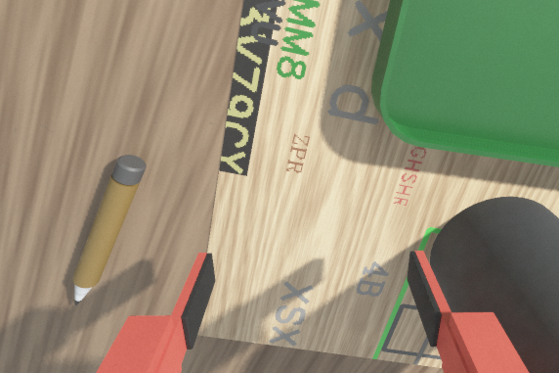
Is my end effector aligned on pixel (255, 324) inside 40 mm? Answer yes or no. No.
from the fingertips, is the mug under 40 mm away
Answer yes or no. No.
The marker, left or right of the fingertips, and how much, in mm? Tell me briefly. Lining my fingers up with the marker takes a sideways move of 94 mm left.
